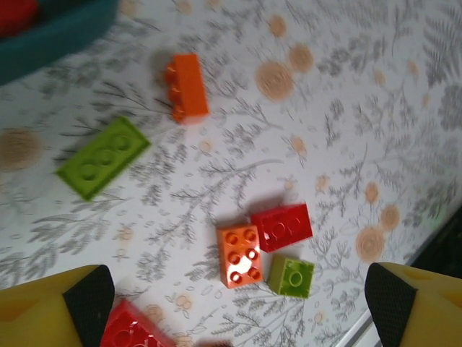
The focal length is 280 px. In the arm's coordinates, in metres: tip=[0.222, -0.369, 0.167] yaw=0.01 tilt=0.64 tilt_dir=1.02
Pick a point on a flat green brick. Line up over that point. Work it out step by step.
Flat green brick: pixel (103, 156)
Spot straight below the gripper: (171, 230)
Error right in the picture ≈ -0.051 m
Error up in the picture ≈ 0.059 m
Picture right, in the arm's axes = (cos(yaw), sin(yaw)) = (cos(0.01), sin(0.01)) = (1.000, 0.010)
Picture up, in the arm's axes = (-sin(yaw), cos(yaw)) = (-0.010, 1.000)
Move = error right · picture right + error up · picture up = -0.051 · (1.000, 0.010) + 0.059 · (-0.010, 1.000) = (-0.052, 0.058) m
Goal = tip + move = (0.222, -0.369) + (-0.052, 0.058) = (0.170, -0.311) m
Distance to move = √((-0.052)² + 0.058²) = 0.078 m
Lined up already (within 0.02 m)? 0.078 ≥ 0.02, so no
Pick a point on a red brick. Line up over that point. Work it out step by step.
Red brick: pixel (282, 226)
Spot straight below the gripper: (171, 230)
Error right in the picture ≈ 0.092 m
Error up in the picture ≈ 0.000 m
Picture right, in the arm's axes = (cos(yaw), sin(yaw)) = (cos(0.01), sin(0.01)) = (1.000, 0.010)
Picture up, in the arm's axes = (-sin(yaw), cos(yaw)) = (-0.010, 1.000)
Move = error right · picture right + error up · picture up = 0.092 · (1.000, 0.010) + 0.000 · (-0.010, 1.000) = (0.092, 0.001) m
Goal = tip + move = (0.222, -0.369) + (0.092, 0.001) = (0.314, -0.368) m
Distance to move = √(0.092² + 0.001²) = 0.092 m
Lined up already (within 0.02 m)? 0.092 ≥ 0.02, so no
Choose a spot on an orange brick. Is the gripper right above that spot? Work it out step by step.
Orange brick: pixel (186, 87)
Spot straight below the gripper: (171, 230)
Error right in the picture ≈ 0.006 m
Error up in the picture ≈ 0.109 m
Picture right, in the arm's axes = (cos(yaw), sin(yaw)) = (cos(0.01), sin(0.01)) = (1.000, 0.010)
Picture up, in the arm's axes = (-sin(yaw), cos(yaw)) = (-0.010, 1.000)
Move = error right · picture right + error up · picture up = 0.006 · (1.000, 0.010) + 0.109 · (-0.010, 1.000) = (0.005, 0.109) m
Goal = tip + move = (0.222, -0.369) + (0.005, 0.109) = (0.227, -0.260) m
Distance to move = √(0.005² + 0.109²) = 0.109 m
Lined up (within 0.02 m)? 0.109 ≥ 0.02, so no
